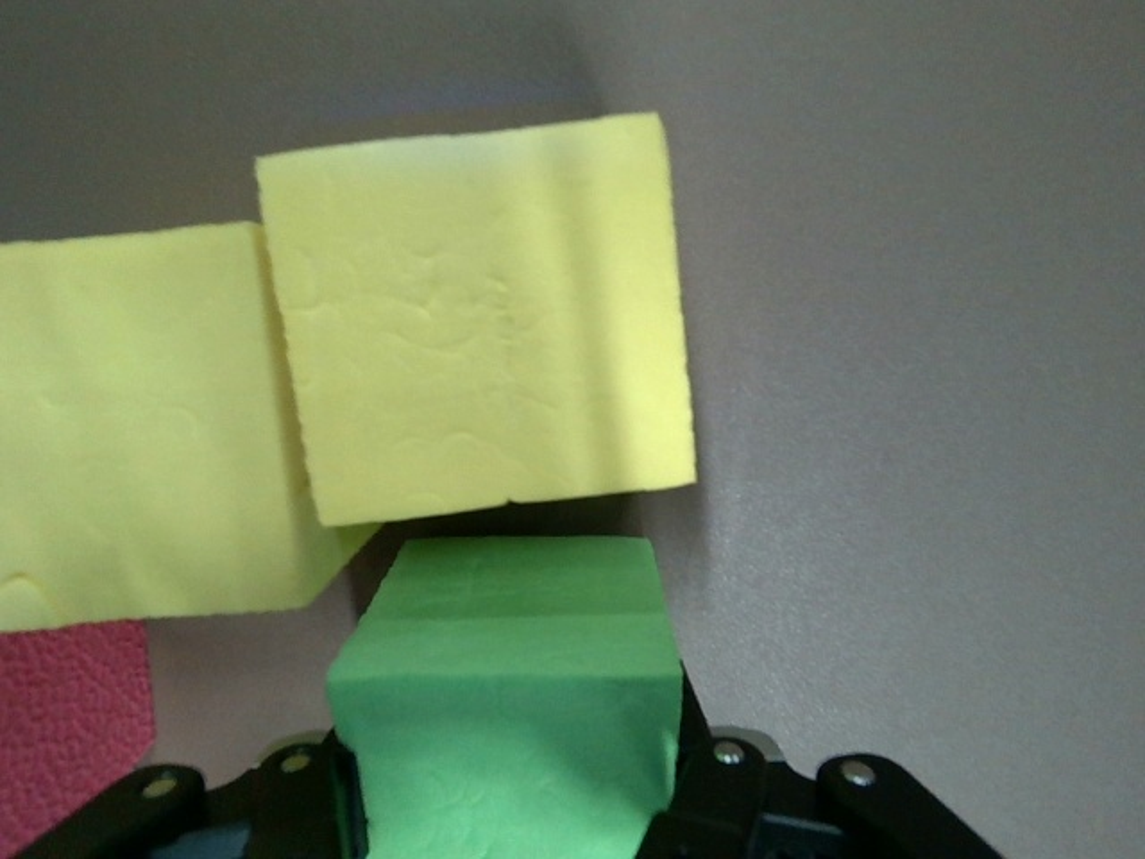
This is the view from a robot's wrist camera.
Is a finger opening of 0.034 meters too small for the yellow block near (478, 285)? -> yes
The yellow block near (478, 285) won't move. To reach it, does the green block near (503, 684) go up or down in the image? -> up
